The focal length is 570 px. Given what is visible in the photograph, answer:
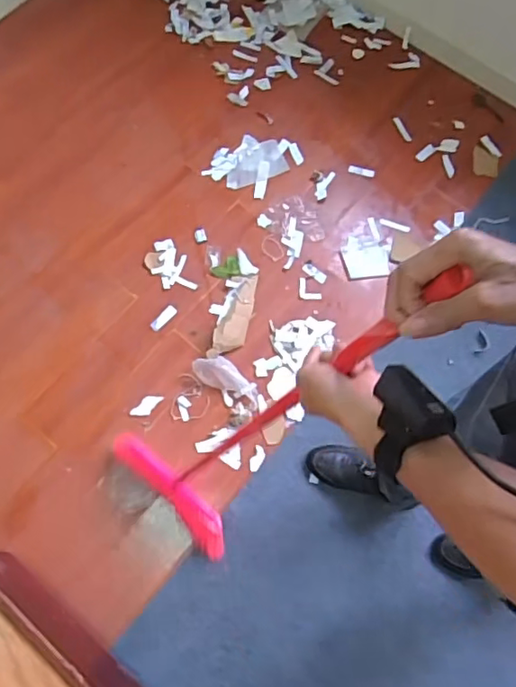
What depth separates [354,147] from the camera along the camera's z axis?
1693 mm

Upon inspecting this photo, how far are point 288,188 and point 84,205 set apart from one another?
1.934 ft

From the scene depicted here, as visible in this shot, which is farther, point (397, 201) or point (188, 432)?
point (397, 201)

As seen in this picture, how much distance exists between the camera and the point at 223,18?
1.820m

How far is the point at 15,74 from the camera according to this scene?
168.3 cm

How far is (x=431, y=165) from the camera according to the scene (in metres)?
1.686

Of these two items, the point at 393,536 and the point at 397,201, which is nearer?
the point at 393,536

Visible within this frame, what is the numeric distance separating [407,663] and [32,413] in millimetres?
1012

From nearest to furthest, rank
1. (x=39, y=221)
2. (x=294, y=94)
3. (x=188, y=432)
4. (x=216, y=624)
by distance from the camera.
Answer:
(x=216, y=624) < (x=188, y=432) < (x=39, y=221) < (x=294, y=94)

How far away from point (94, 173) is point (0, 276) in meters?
0.398

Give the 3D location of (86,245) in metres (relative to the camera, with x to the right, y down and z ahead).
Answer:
(-0.474, -0.271, 1.543)

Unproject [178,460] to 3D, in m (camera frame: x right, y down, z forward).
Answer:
(-0.194, 0.284, 1.389)

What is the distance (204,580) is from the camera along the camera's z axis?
1.299 meters

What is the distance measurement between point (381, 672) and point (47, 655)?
70.0 cm

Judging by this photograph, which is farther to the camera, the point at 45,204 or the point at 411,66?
the point at 411,66

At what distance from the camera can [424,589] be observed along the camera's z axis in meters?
1.303

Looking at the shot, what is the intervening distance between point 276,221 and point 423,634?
1.068 metres

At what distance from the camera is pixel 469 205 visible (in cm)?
164.9

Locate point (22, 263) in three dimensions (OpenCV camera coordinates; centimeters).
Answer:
(-66.5, -22.9, 157.1)

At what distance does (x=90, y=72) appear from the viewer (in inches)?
67.85

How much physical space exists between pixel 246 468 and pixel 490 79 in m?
1.351

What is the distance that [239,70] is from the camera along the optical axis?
1782mm

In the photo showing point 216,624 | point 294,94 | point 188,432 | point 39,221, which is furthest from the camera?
point 294,94
